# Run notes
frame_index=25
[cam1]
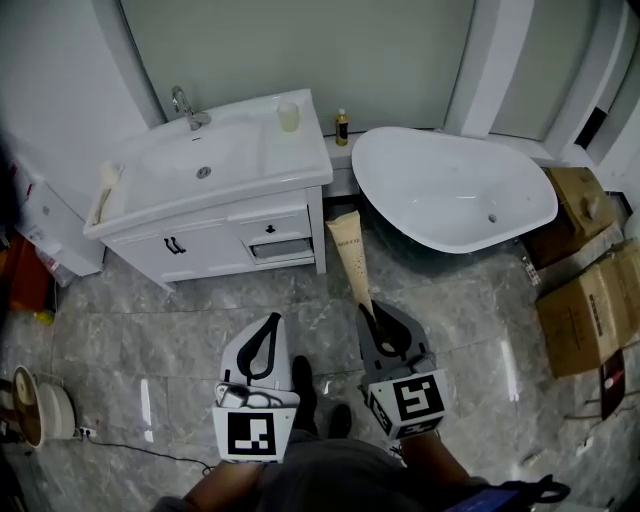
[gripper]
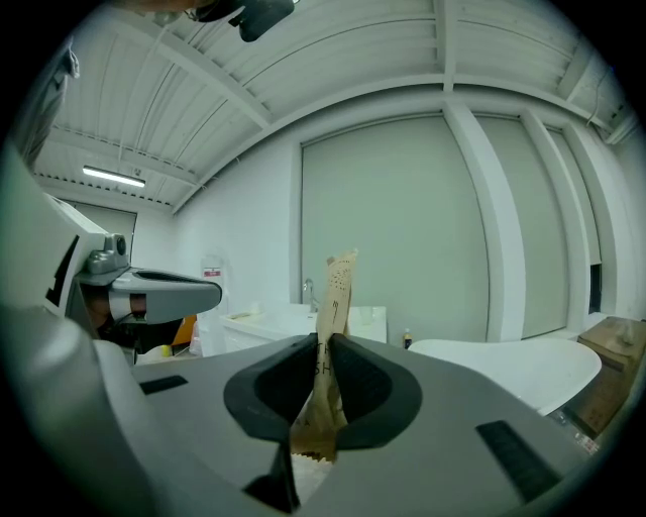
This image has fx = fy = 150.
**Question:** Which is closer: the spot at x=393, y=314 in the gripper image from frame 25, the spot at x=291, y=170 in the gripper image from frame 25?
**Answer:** spot at x=393, y=314 in the gripper image from frame 25

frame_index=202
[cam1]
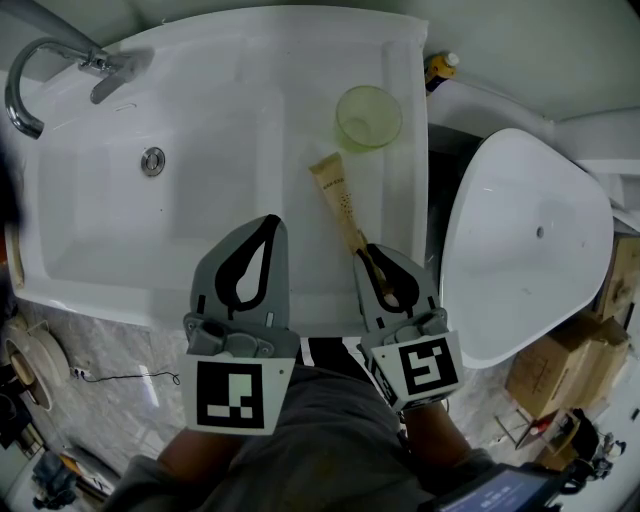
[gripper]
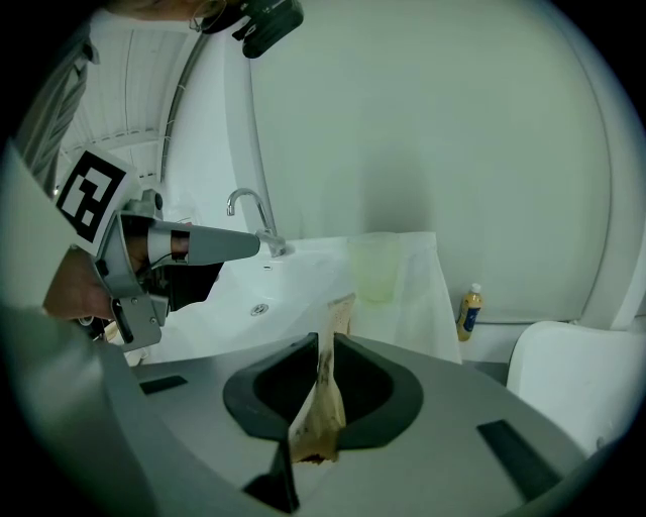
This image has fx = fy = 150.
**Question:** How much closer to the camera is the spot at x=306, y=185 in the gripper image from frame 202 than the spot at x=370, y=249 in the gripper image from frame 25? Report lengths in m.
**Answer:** 0.57

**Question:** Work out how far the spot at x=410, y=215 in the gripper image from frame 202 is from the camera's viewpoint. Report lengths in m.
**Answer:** 0.45

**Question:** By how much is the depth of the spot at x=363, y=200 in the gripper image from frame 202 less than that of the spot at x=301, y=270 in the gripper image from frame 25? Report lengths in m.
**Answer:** 0.90

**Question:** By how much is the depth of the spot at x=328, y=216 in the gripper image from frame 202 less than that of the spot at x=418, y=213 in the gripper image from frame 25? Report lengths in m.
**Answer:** 0.45

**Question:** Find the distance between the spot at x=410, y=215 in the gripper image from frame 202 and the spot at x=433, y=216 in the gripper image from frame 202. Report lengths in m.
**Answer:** 0.07

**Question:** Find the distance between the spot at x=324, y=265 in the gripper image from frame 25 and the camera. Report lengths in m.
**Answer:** 1.33

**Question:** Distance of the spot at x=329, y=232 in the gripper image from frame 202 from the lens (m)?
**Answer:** 0.65

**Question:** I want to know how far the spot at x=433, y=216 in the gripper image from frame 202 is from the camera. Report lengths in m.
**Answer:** 0.42

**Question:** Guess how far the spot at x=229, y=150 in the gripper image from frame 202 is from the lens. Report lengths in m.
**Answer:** 0.59

